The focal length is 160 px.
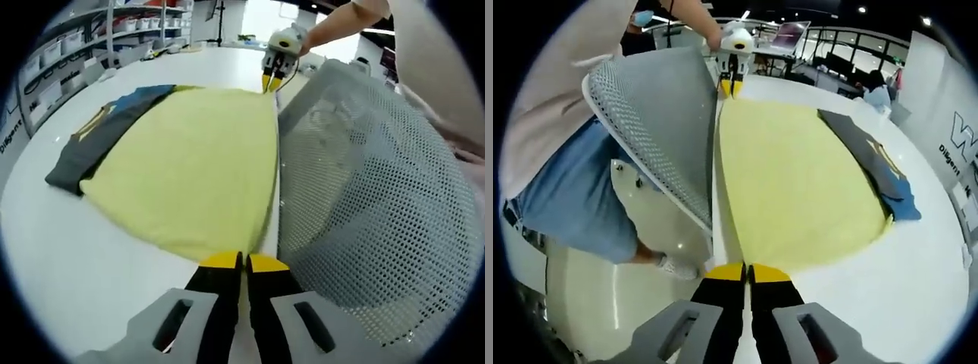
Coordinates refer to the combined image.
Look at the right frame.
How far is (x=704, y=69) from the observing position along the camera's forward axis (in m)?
0.340

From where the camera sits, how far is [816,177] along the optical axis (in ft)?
0.669

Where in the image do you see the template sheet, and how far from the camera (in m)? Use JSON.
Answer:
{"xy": [800, 178], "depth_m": 0.199}

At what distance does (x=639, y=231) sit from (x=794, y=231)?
1.221m

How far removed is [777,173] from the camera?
0.657 ft

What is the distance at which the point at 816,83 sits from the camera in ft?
6.439

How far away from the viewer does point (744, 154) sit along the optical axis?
0.216 meters

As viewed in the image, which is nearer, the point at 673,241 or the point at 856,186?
the point at 856,186

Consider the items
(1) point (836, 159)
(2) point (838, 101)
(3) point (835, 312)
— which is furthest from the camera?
(2) point (838, 101)

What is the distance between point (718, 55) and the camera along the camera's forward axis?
0.915 ft

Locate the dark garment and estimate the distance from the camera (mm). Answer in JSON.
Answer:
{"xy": [876, 163], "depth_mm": 251}

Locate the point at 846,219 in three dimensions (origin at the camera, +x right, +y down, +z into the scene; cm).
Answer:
(12.5, 3.6, 16.7)

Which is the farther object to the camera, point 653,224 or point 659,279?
point 653,224

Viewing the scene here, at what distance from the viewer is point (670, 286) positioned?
2.683ft

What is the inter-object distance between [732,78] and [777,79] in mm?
388

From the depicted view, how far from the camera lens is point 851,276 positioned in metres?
0.123

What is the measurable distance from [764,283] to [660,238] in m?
1.135

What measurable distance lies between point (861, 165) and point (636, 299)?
4.290 ft

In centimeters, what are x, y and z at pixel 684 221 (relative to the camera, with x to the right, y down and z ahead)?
(-43.4, 22.6, 110.8)
